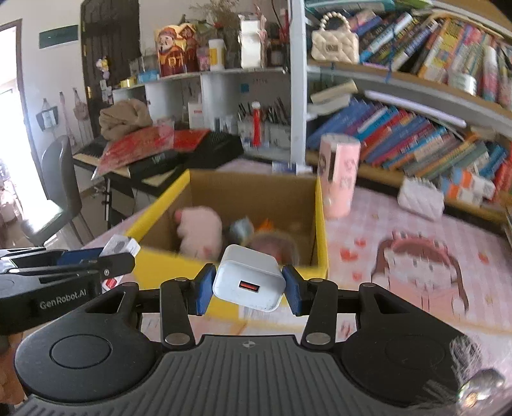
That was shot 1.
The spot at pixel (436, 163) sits 50.2cm from the camera.
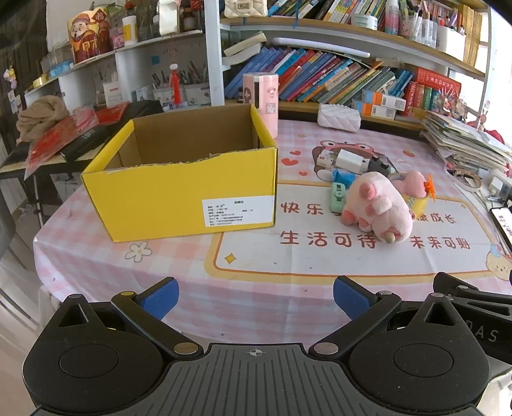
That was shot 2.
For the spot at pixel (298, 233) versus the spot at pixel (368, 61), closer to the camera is the spot at pixel (298, 233).
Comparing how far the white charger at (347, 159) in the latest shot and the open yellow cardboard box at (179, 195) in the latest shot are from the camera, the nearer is the open yellow cardboard box.
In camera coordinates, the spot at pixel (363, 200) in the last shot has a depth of 28.2cm.
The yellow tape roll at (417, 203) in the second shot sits 31.2cm from the camera.
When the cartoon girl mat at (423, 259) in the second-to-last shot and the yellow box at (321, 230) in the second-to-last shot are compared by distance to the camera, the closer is the yellow box.
